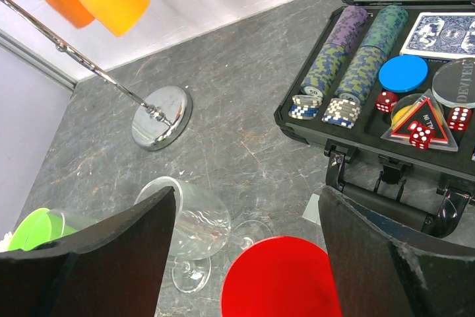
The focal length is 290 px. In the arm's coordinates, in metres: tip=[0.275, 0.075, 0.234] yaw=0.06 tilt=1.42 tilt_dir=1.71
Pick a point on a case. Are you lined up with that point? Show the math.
Case: at (470, 179)
Where the gripper would land, going straight down: (337, 260)
Gap right in the picture ≈ 0.137 m
Gap up in the picture ≈ 0.050 m
Picture right, in the arm's axes = (cos(yaw), sin(yaw)) = (cos(0.06), sin(0.06)) = (0.998, 0.060)
Picture up, in the arm's axes = (-sin(yaw), cos(yaw)) = (-0.060, 0.998)
Move = gap right × picture right + gap up × picture up = 0.137 × (0.998, 0.060) + 0.050 × (-0.060, 0.998) = (0.134, 0.058) m
New position = tip + move = (0.275, 0.075) + (0.134, 0.058) = (0.409, 0.133) m
Length of the move = √(0.134² + 0.058²) = 0.146 m
Lined up (within 0.02 m)? 0.146 ≥ 0.02, so no
